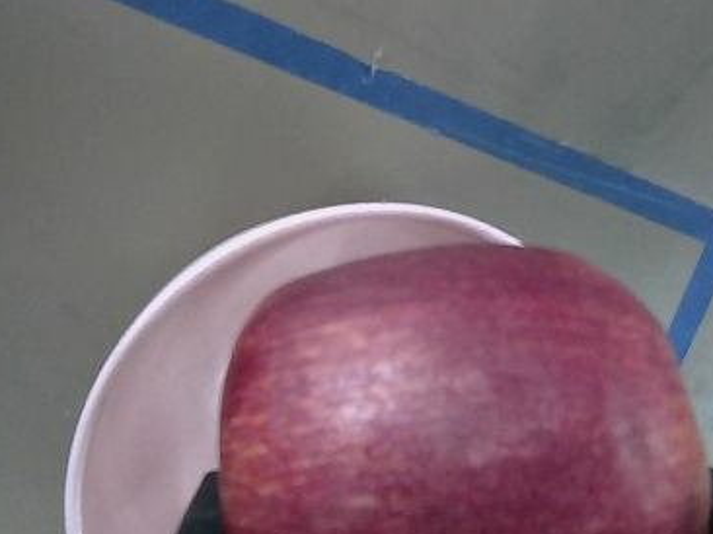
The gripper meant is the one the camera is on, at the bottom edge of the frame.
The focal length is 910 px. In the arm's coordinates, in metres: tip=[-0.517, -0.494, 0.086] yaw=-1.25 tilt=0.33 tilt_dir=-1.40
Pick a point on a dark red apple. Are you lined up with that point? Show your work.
Dark red apple: pixel (464, 480)
Where the gripper would land: (465, 513)
Offset right in the picture ≈ -0.012 m
Offset up in the picture ≈ 0.023 m
Picture right, in the arm's axes = (cos(yaw), sin(yaw)) = (cos(-1.25), sin(-1.25)) = (0.315, -0.949)
Picture up, in the arm's axes = (-sin(yaw), cos(yaw)) = (0.949, 0.315)
Move = offset right × picture right + offset up × picture up = -0.012 × (0.315, -0.949) + 0.023 × (0.949, 0.315) = (0.018, 0.019) m
New position = tip + move = (-0.517, -0.494) + (0.018, 0.019) = (-0.499, -0.475) m
Length of the move = √(0.018² + 0.019²) = 0.026 m
Lined up (within 0.02 m)? 0.026 ≥ 0.02, so no
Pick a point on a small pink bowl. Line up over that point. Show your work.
Small pink bowl: pixel (147, 431)
Where the gripper would land: (465, 513)
Offset right in the picture ≈ -0.052 m
Offset up in the picture ≈ -0.003 m
Picture right, in the arm's axes = (cos(yaw), sin(yaw)) = (cos(-1.25), sin(-1.25)) = (0.315, -0.949)
Picture up, in the arm's axes = (-sin(yaw), cos(yaw)) = (0.949, 0.315)
Move = offset right × picture right + offset up × picture up = -0.052 × (0.315, -0.949) + (-0.003) × (0.949, 0.315) = (-0.019, 0.048) m
New position = tip + move = (-0.517, -0.494) + (-0.019, 0.048) = (-0.536, -0.446) m
Length of the move = √((-0.019)² + 0.048²) = 0.052 m
Lined up to begin with (within 0.02 m)? 0.052 ≥ 0.02, so no
